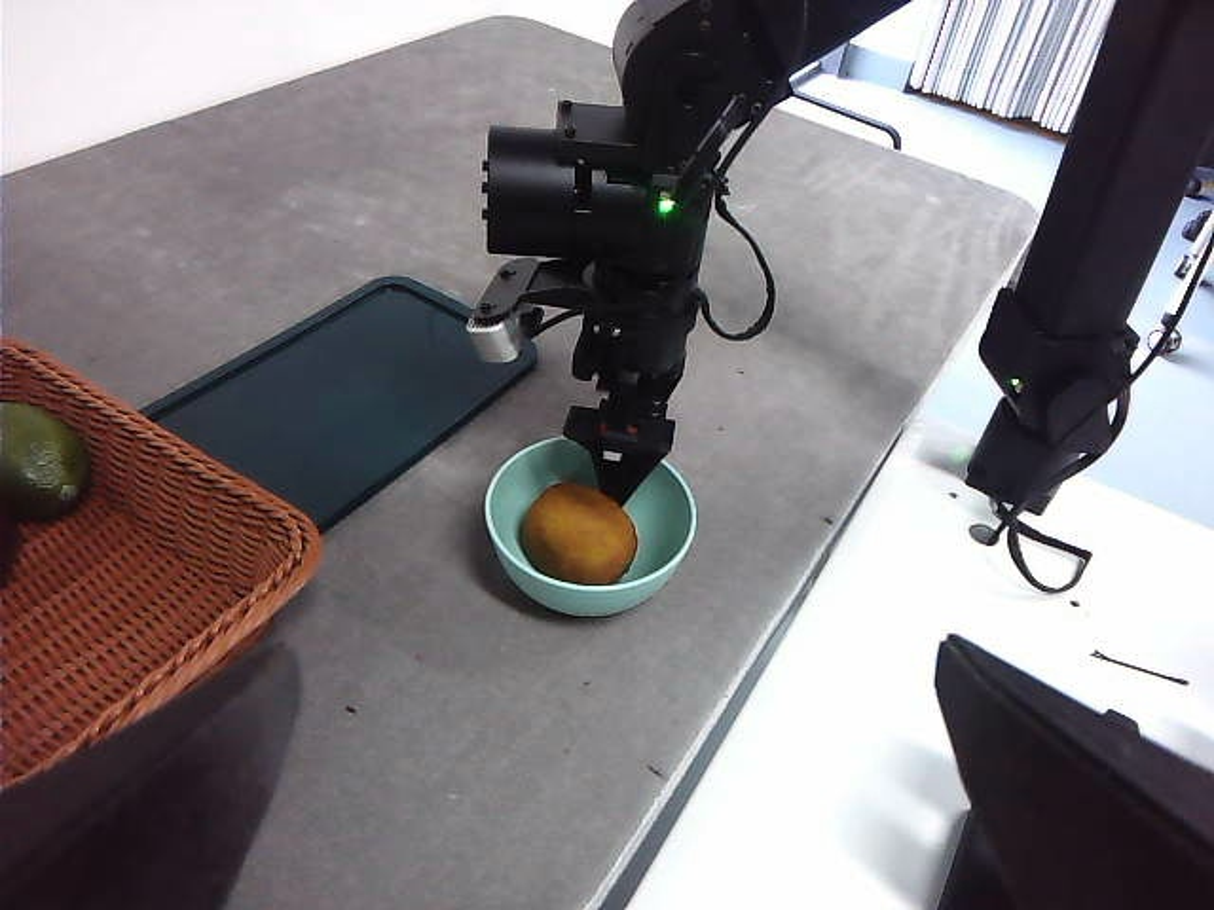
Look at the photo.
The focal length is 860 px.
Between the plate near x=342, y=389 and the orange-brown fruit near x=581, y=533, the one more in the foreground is the orange-brown fruit.
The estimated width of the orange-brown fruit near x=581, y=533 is 6.7 centimeters.
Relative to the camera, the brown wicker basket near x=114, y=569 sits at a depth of 47.4 centimeters.
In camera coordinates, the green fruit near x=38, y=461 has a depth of 46.5 centimeters.
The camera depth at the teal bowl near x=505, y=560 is 47.2 centimeters.
